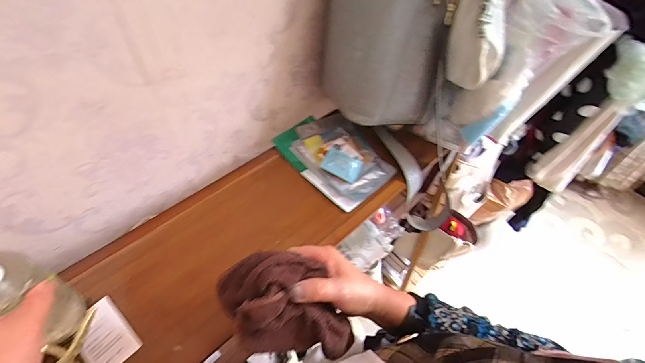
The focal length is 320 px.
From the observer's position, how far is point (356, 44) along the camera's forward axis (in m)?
0.49

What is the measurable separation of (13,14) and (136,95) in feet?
0.43

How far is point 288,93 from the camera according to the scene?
0.59 meters

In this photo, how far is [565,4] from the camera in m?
0.47

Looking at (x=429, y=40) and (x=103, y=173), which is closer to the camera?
(x=103, y=173)

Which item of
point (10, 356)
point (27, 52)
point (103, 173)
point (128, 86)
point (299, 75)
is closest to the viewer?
point (10, 356)

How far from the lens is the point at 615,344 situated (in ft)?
5.06

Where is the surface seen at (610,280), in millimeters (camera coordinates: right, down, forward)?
(1430, 492, 1577)

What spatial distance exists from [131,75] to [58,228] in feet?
0.79

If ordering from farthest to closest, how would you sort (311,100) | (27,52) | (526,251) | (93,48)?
(526,251)
(311,100)
(93,48)
(27,52)

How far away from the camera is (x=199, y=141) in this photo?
51.9cm

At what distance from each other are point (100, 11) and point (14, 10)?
6.5 centimetres

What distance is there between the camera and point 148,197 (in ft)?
1.71

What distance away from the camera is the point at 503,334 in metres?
0.38

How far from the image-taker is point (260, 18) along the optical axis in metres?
0.46

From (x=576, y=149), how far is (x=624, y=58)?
36.8 centimetres

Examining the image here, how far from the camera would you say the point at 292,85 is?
0.59m

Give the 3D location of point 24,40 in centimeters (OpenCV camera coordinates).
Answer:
(-27.7, -13.1, 29.4)

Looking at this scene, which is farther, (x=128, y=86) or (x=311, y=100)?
(x=311, y=100)

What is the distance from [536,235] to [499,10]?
4.901 feet

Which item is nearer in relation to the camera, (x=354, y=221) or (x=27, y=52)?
(x=27, y=52)

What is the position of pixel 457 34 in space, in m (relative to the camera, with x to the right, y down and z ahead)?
(0.202, -0.220, 0.475)

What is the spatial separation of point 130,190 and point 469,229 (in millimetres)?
870
